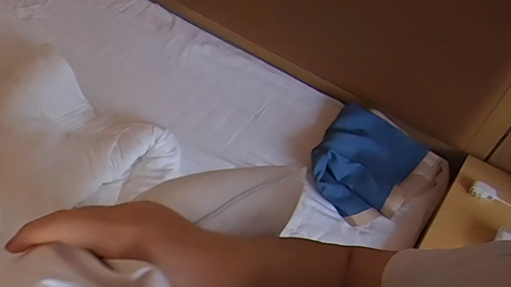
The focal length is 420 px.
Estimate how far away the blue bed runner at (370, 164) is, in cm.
108.7
